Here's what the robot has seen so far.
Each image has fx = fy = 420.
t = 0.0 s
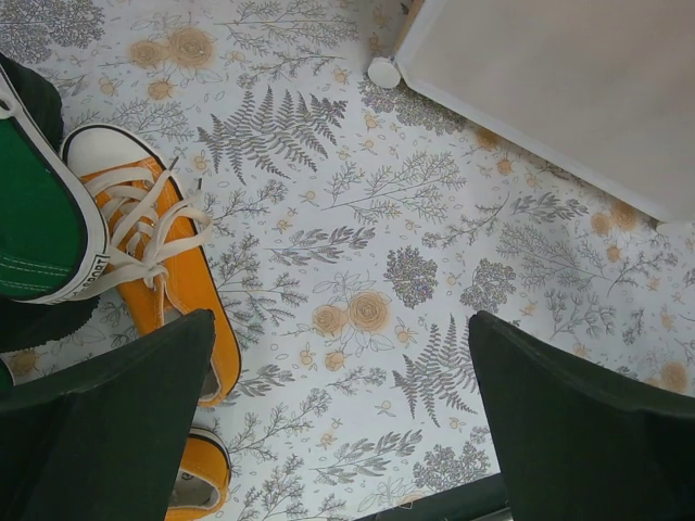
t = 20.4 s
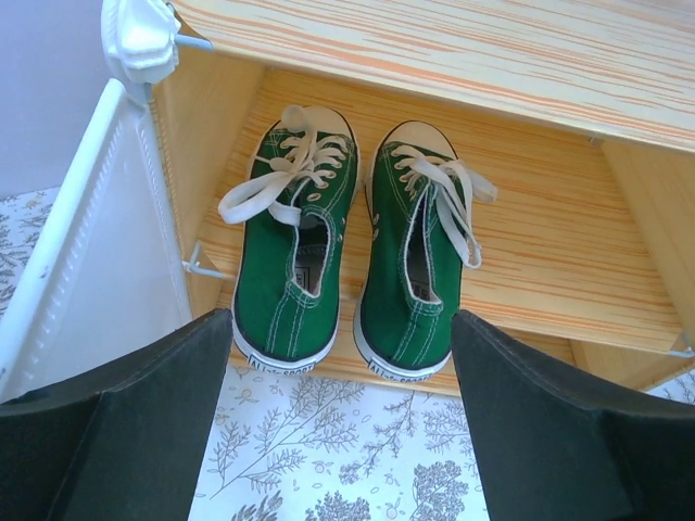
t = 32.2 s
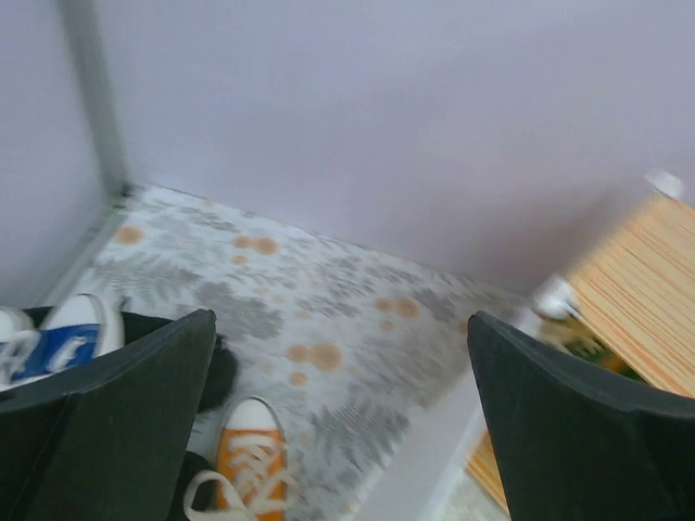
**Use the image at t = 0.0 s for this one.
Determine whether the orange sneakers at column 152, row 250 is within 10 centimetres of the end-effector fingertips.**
No

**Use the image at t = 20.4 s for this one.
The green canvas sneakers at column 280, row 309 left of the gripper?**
Yes

